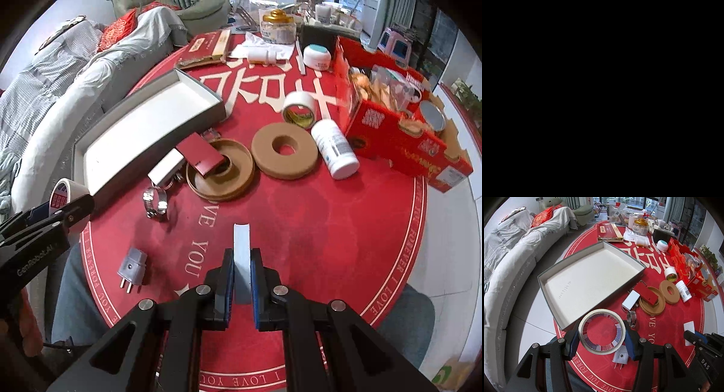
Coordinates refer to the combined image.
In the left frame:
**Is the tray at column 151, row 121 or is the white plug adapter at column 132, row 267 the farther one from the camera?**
The tray.

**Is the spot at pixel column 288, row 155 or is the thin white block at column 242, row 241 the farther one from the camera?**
The spot at pixel column 288, row 155.

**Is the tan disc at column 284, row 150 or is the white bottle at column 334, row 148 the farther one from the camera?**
The tan disc.

